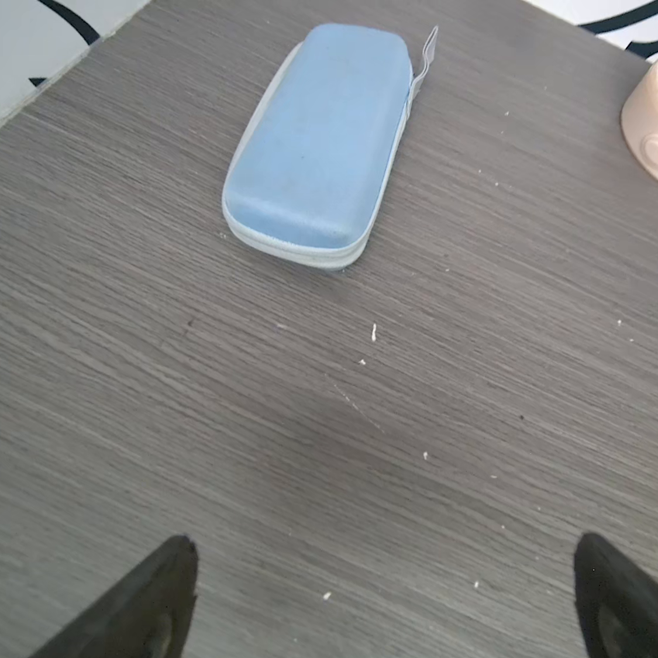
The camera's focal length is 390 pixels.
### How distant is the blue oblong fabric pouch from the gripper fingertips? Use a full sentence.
The gap between the jaw tips and the blue oblong fabric pouch is about 0.191 metres.

